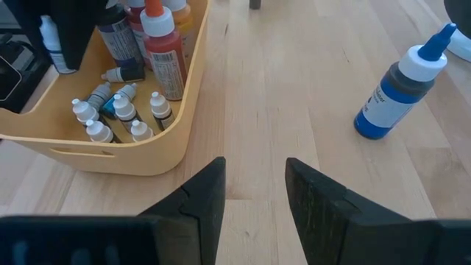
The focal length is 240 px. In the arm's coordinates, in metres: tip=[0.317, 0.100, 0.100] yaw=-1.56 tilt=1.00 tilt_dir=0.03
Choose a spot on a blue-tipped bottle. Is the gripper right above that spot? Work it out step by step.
Blue-tipped bottle: at (401, 84)
Spot straight below the gripper: (252, 232)
Offset right in the image ≈ 0.120 m
Offset up in the image ≈ 0.093 m
Image right, in the arm's axes = (cos(yaw), sin(yaw)) = (cos(-1.56), sin(-1.56)) = (0.011, -1.000)
Image up, in the arm's axes = (-sin(yaw), cos(yaw)) = (1.000, 0.011)
Move = offset right × image right + offset up × image up = 0.120 × (0.011, -1.000) + 0.093 × (1.000, 0.011) = (0.094, -0.119) m
New position = tip + move = (0.317, 0.100) + (0.094, -0.119) = (0.411, -0.019) m
Length of the move = √(0.094² + (-0.119)²) = 0.152 m
Lined up (within 0.02 m)? 0.152 ≥ 0.02, so no
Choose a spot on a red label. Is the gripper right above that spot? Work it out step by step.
Red label: at (166, 55)
Spot straight below the gripper: (252, 232)
Offset right in the image ≈ -0.076 m
Offset up in the image ≈ 0.137 m
Image right, in the arm's axes = (cos(yaw), sin(yaw)) = (cos(-1.56), sin(-1.56)) = (0.011, -1.000)
Image up, in the arm's axes = (-sin(yaw), cos(yaw)) = (1.000, 0.011)
Move = offset right × image right + offset up × image up = -0.076 × (0.011, -1.000) + 0.137 × (1.000, 0.011) = (0.136, 0.078) m
New position = tip + move = (0.317, 0.100) + (0.136, 0.078) = (0.453, 0.178) m
Length of the move = √(0.136² + 0.078²) = 0.157 m
Lined up (within 0.02 m)? 0.157 ≥ 0.02, so no
